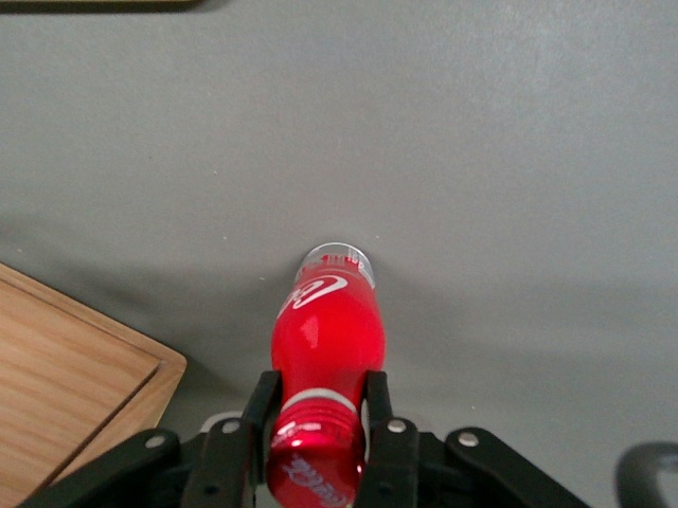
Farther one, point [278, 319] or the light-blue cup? I can't spot any light-blue cup.
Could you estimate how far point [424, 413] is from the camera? approx. 12.7 in
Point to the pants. I don't see the pants anywhere in the frame.
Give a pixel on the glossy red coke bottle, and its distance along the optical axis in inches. [327, 340], 6.5 in
